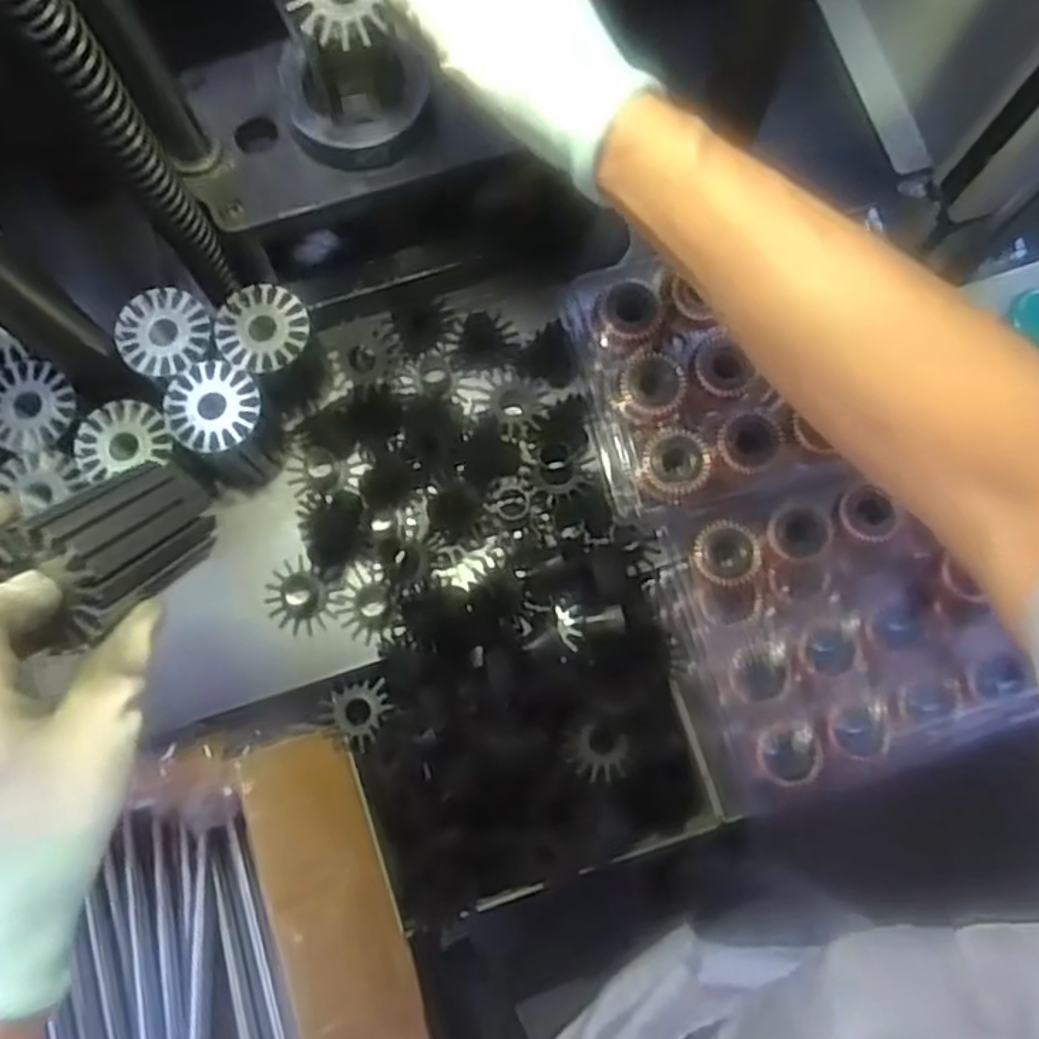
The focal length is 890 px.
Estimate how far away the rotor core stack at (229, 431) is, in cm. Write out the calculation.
Opposite edges: (179, 374), (278, 472)
Actual span ≈ 8.4 cm
Span in the image = √((278 − 179)² + (472 − 374)²) = 139 px
Distance = focal length × actual span ÷ span in the image = 890 × 8.4 ÷ 139 = 53.8 cm
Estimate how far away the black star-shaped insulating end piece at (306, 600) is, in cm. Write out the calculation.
Opposite edges: (275, 570), (330, 617)
Actual span ≈ 4.5 cm
Span in the image = √((330 − 275)² + (617 − 570)²) = 72 px
Distance = focal length × actual span ÷ span in the image = 890 × 4.5 ÷ 72 = 55.6 cm
